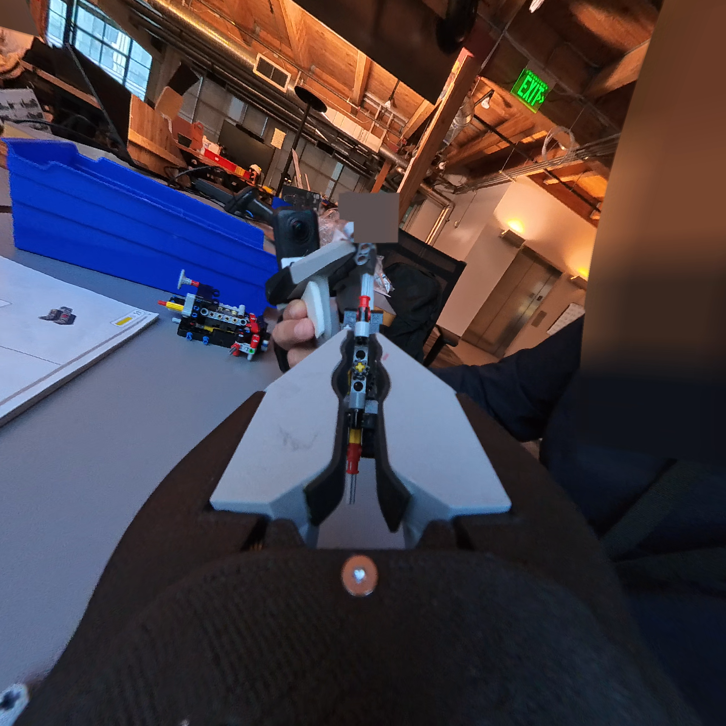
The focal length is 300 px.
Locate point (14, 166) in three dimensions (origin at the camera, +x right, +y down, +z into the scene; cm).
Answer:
(-32.5, -18.3, 28.5)

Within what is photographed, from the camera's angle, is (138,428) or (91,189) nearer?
(138,428)

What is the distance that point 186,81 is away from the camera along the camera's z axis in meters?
2.598

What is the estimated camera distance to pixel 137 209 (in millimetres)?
337

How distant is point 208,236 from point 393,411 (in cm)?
39.2

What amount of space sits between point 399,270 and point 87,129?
2.446 meters

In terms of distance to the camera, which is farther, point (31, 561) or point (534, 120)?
point (534, 120)

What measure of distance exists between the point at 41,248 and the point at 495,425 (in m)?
0.477

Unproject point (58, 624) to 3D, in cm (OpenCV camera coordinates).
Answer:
(-11.6, 10.0, 11.6)

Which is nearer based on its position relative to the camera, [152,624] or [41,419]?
[152,624]

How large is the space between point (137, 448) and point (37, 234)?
304mm

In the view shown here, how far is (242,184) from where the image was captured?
15.569 ft

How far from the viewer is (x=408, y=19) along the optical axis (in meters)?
3.093

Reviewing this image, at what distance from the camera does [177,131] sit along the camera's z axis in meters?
3.113

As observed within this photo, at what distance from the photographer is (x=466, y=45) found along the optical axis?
301.9 centimetres

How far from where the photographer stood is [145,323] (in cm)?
30.5

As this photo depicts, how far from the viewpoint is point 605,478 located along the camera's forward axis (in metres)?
0.264

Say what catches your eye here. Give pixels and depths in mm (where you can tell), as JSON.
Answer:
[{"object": "T-shaped beam", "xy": [366, 253]}, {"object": "grey table", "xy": [118, 432], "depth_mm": 196}, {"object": "open instruction booklet", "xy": [59, 326], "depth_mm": 246}, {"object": "blue bin", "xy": [118, 212], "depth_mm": 332}, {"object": "small brick build", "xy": [216, 318], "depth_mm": 339}]
